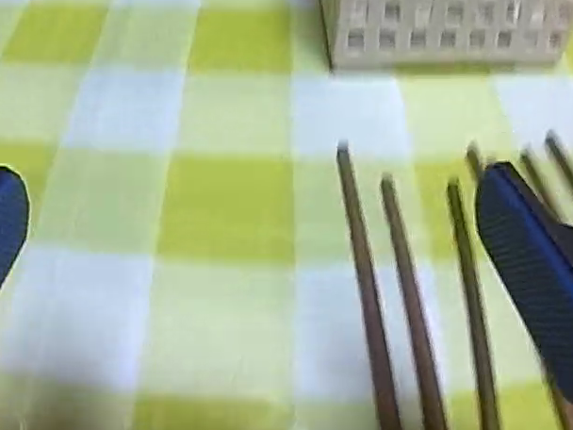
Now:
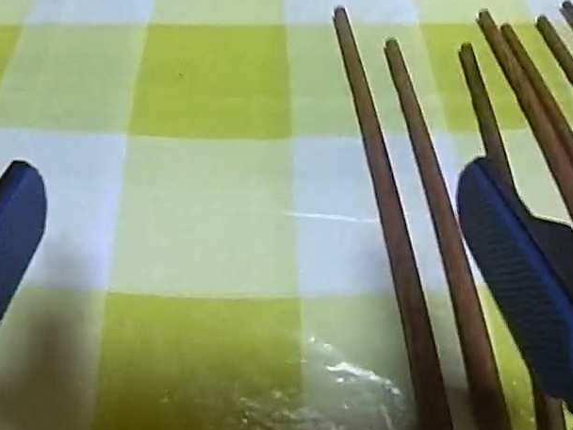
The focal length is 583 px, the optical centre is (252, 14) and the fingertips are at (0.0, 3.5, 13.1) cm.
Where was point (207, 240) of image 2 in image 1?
[220, 354]
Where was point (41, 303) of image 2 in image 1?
[69, 396]
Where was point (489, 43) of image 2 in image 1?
[474, 177]
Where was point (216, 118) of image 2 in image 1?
[230, 246]
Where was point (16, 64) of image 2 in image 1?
[53, 185]
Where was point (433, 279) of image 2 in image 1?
[407, 390]
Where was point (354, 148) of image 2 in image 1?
[348, 277]
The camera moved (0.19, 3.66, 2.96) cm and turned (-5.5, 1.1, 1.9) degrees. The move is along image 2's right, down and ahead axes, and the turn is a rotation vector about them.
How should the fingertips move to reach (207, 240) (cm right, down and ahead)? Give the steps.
Match in image 1: (220, 354)
Lens distortion: too large to triangulate
Depth by eye: about 16.8 cm
Right of the camera: about -1.4 cm
Down from the camera: about 6.9 cm
Offset = (right, down, depth) - fingertips = (-1.4, 6.9, 16.8) - (0.0, 3.5, 13.1) = (-1.4, 3.4, 3.7) cm
Between the fingers? no
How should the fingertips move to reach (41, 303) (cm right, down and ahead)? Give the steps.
Match in image 1: (69, 396)
Lens distortion: too large to triangulate
Depth by eye: about 15.0 cm
Right of the camera: about -6.3 cm
Down from the camera: about 8.6 cm
Offset = (right, down, depth) - fingertips = (-6.3, 8.6, 15.0) - (0.0, 3.5, 13.1) = (-6.3, 5.1, 1.9) cm
Between the fingers? no
